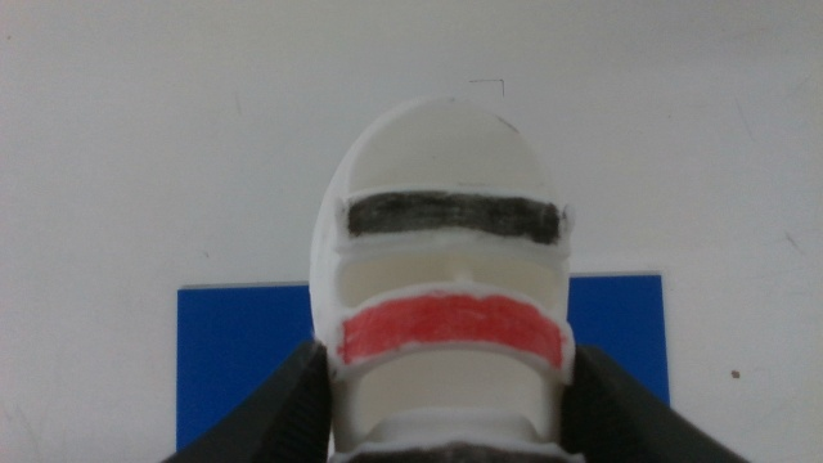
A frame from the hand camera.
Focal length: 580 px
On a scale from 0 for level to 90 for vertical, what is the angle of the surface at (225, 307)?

1°

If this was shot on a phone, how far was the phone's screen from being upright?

81°

